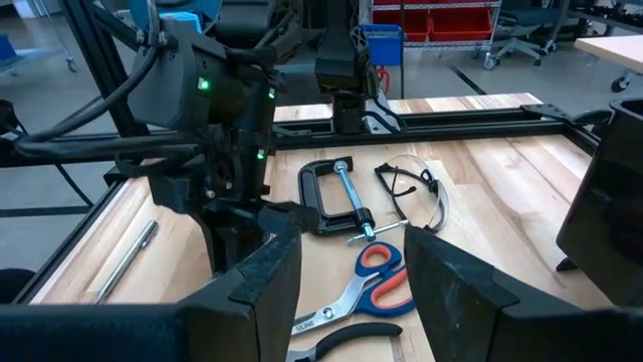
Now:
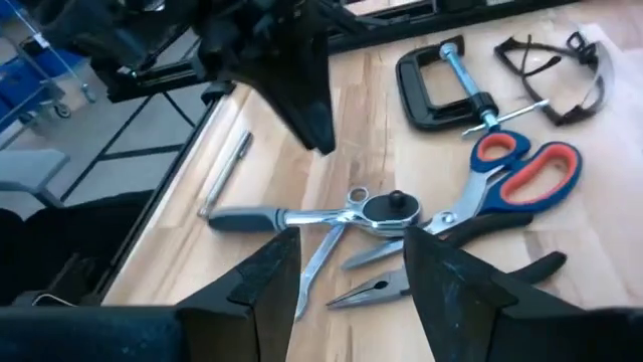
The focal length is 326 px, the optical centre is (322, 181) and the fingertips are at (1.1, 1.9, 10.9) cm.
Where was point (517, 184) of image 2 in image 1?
[385, 290]
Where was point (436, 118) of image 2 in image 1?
[328, 225]
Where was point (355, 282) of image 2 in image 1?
out of view
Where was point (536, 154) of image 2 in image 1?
[403, 266]
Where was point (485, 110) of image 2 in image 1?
[365, 222]
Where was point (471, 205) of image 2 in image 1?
[348, 304]
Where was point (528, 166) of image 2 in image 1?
[396, 276]
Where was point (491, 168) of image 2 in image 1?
[369, 274]
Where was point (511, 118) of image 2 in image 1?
[384, 230]
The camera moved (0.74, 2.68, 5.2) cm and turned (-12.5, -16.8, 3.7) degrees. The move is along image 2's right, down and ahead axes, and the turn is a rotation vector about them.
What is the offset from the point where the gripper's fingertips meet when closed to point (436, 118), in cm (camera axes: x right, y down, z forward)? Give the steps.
Match in image 1: (328, 225)
Lens distortion: small
With the camera's turn undone = (328, 225) rotated by (12.5, 16.8, -3.7) degrees = (428, 150)
Disparity in y = 150 - 118 = 32 px
Pixels from centre = 150 - 181 = -31 px
Depth = (focal length * move down - pixels from centre * move ahead) / disparity = (326 * 2.68 - (-31) * 5.2) / 32 = (873.68 - (-161.2)) / 32 = 1034.88 / 32 = 32.3 cm
Right of the camera: about 11.4 cm
Down from the camera: about -6.4 cm
Offset = (right, down, depth) - fingertips = (11.4, -6.4, 32.3) - (1.1, 1.9, 10.9) = (10.3, -8.3, 21.4) cm
Would closing now pinch that exact spot? no
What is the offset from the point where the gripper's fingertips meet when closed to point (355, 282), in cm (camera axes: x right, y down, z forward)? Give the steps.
Match in image 1: out of view, so can't triangulate
Depth: about 24.3 cm
Right of the camera = (x - centre x) * depth / focal length = (355 - 322) * 24.3 / 326 = 2.5 cm
Down from the camera = (y - centre y) * depth / focal length = (282 - 181) * 24.3 / 326 = 7.5 cm
Offset = (right, down, depth) - fingertips = (2.5, 7.5, 24.3) - (1.1, 1.9, 10.9) = (1.4, 5.6, 13.4) cm
Would closing now pinch that exact spot? no
